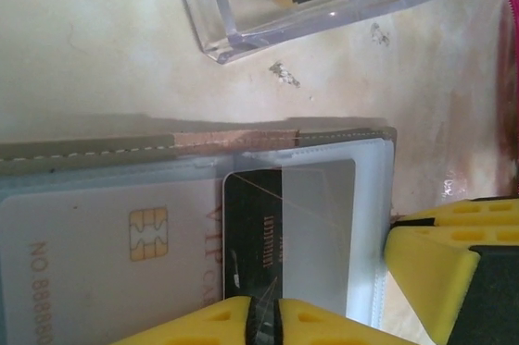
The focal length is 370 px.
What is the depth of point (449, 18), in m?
0.18
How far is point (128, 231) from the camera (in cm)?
8.1
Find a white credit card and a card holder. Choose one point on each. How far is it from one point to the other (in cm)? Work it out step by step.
White credit card: at (103, 264), depth ~ 7.8 cm
Card holder: at (16, 183), depth ~ 6.9 cm
Offset across the image ~ 2.2 cm
Depth offset = 7.8 - 6.9 = 0.9 cm
Total distance = sqrt(offset across the image**2 + depth offset**2) = sqrt(2.2**2 + 0.9**2) = 2.4 cm
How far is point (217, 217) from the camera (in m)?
0.10
